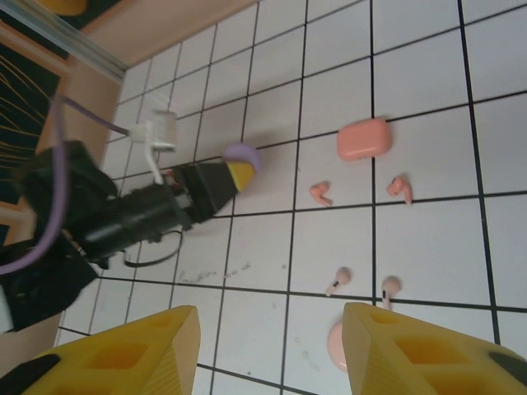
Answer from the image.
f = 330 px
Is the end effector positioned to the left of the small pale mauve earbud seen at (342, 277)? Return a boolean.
true

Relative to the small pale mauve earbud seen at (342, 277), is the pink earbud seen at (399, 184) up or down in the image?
up

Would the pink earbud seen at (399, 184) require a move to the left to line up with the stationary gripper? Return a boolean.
true

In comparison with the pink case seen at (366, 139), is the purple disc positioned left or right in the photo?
left

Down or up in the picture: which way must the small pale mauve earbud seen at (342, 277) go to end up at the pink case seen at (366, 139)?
up

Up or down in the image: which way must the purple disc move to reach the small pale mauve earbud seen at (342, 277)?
down

